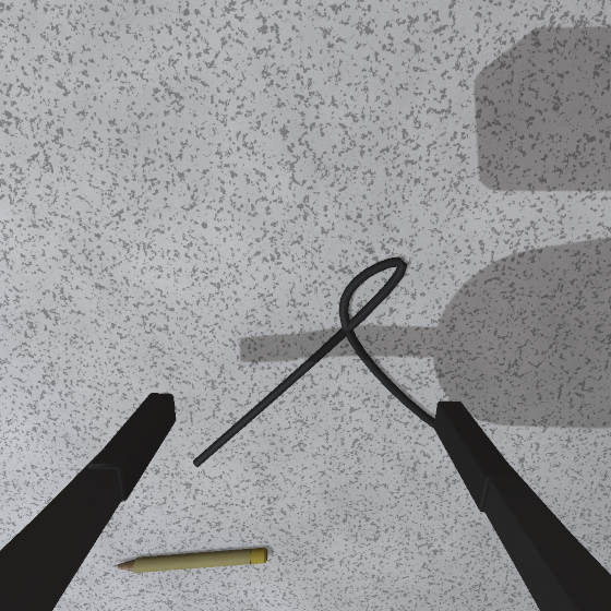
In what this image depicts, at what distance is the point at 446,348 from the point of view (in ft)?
0.520

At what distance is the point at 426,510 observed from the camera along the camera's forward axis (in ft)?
0.607

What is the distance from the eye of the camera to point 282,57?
127mm

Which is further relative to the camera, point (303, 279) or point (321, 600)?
point (321, 600)

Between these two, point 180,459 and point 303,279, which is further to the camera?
point 180,459

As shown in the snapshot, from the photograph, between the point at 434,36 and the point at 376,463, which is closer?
the point at 434,36

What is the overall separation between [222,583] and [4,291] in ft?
0.662

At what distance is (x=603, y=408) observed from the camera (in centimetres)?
16.6

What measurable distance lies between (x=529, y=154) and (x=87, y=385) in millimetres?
226

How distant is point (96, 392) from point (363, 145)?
17.1cm

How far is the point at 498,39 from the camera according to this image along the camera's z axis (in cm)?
12.5

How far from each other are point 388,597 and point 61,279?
25.5 centimetres

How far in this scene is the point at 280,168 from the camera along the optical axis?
0.453 ft

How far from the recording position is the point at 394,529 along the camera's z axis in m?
0.189

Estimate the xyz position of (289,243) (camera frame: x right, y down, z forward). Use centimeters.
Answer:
(-0.7, -2.7, 14.6)

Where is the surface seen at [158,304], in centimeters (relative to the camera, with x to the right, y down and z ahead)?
(-6.8, 0.0, 15.5)

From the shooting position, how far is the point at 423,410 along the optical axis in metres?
0.165
